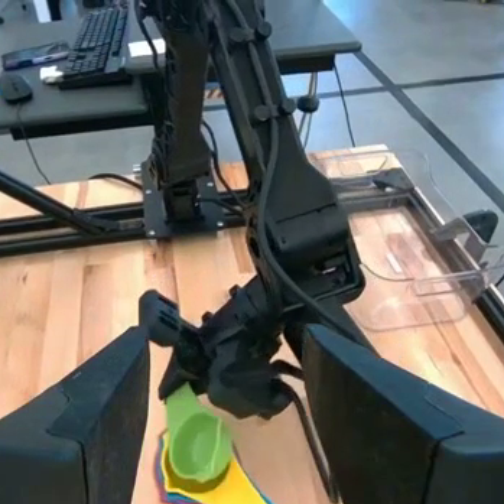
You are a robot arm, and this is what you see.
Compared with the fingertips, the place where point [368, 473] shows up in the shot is lower.
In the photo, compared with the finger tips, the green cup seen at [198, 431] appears lower.
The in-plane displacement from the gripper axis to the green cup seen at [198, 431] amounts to 1 mm left and 255 mm down.
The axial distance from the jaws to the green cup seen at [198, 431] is 272 mm.
